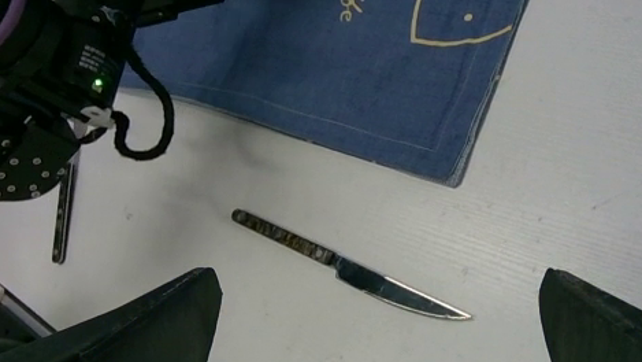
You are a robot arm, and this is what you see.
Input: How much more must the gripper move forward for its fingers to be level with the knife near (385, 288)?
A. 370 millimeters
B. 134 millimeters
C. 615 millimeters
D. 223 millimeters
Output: B. 134 millimeters
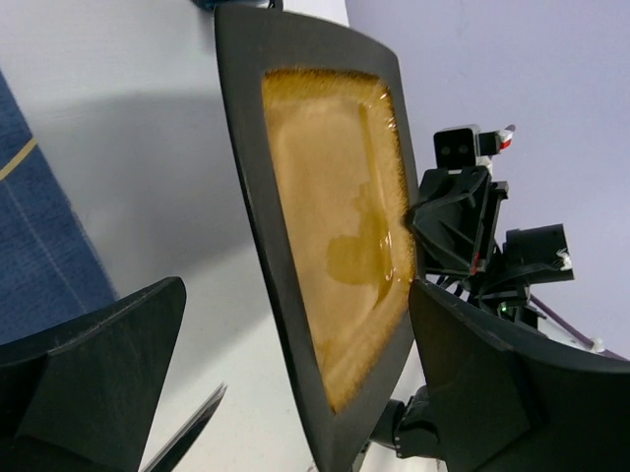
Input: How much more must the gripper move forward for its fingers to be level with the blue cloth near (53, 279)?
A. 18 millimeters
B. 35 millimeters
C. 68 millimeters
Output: B. 35 millimeters
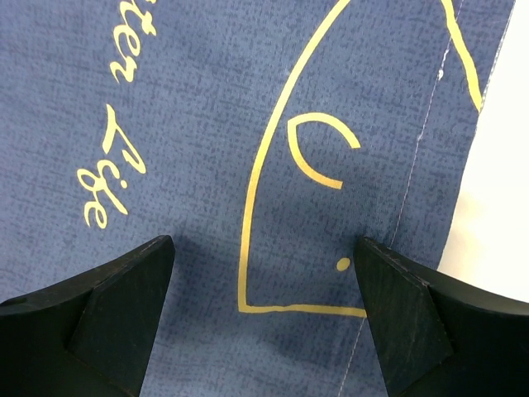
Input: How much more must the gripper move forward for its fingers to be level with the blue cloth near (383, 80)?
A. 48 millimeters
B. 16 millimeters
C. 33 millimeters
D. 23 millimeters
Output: A. 48 millimeters
